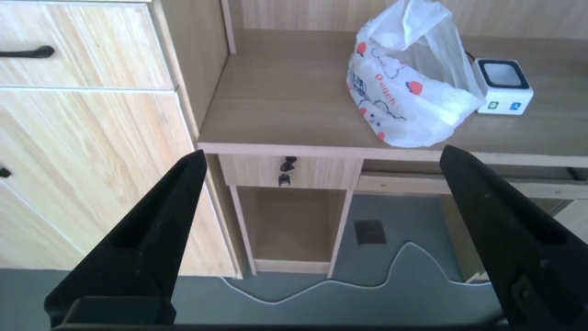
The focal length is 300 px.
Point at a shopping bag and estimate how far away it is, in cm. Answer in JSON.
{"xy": [404, 78], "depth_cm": 49.3}
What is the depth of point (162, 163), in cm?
56.2
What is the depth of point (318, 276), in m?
1.01
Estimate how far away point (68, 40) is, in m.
0.40
